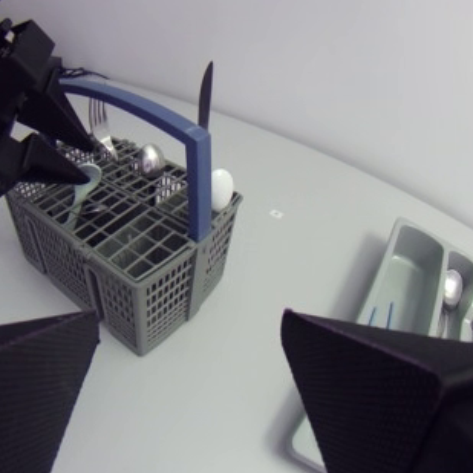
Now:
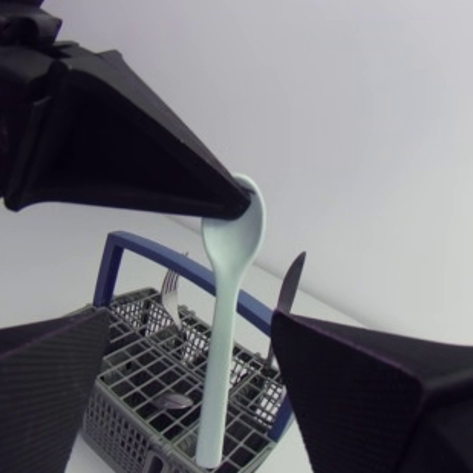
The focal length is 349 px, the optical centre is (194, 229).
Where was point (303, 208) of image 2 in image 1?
[257, 47]
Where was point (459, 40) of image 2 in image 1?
out of view
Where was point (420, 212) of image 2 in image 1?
[375, 36]
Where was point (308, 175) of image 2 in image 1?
[255, 14]
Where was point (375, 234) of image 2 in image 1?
[333, 63]
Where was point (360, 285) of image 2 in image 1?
[326, 115]
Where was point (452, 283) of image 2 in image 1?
[422, 109]
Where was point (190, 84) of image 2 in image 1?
out of view
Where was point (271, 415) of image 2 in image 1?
[197, 218]
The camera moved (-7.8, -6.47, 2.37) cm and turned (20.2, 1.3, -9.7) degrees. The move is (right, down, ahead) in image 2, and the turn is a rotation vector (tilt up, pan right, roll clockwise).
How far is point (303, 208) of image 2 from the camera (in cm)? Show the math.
Match in image 1: (257, 47)
Lens distortion: too large to triangulate
Depth ≈ 73.8 cm
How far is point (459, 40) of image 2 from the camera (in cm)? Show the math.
Match in image 1: out of view, so can't triangulate
Depth ≈ 44.8 cm
